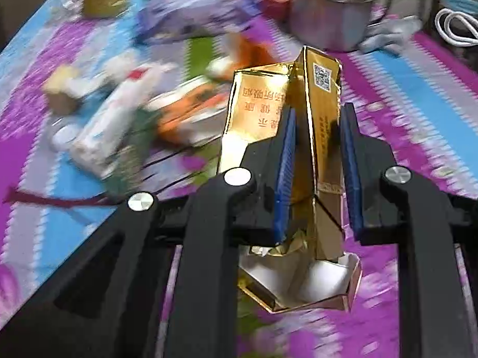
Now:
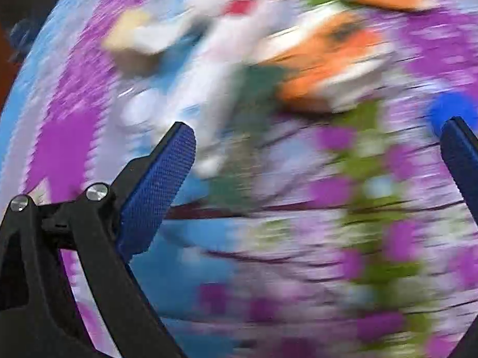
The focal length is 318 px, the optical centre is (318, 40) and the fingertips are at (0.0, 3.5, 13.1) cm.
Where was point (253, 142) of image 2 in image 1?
[137, 155]
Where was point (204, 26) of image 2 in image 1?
[114, 85]
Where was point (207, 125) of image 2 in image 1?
[110, 143]
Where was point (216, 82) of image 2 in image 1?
[117, 119]
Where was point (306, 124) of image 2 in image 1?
[175, 152]
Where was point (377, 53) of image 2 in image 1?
[222, 106]
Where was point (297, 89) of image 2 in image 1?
[168, 124]
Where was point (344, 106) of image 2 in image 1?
[201, 142]
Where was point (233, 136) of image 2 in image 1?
[123, 150]
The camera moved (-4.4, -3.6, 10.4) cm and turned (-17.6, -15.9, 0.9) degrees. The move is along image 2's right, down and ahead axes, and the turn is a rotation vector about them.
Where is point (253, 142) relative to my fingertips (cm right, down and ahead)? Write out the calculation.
In image 1: (137, 155)
Lens distortion: too large to triangulate
Depth by eye ≈ 17.2 cm
Right of the camera ≈ -3.7 cm
Down from the camera ≈ 5.8 cm
From the fingertips = (right, down, depth) - fingertips = (-3.7, 5.8, 17.2) - (0.0, 3.5, 13.1) = (-3.7, 2.3, 4.1) cm
Between the fingers? no
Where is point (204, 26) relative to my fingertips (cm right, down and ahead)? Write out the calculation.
In image 1: (114, 85)
Lens distortion: too large to triangulate
Depth by eye ≈ 23.9 cm
Right of the camera ≈ -9.0 cm
Down from the camera ≈ -1.1 cm
From the fingertips = (right, down, depth) - fingertips = (-9.0, -1.1, 23.9) - (0.0, 3.5, 13.1) = (-9.0, -4.6, 10.8) cm
Between the fingers? no
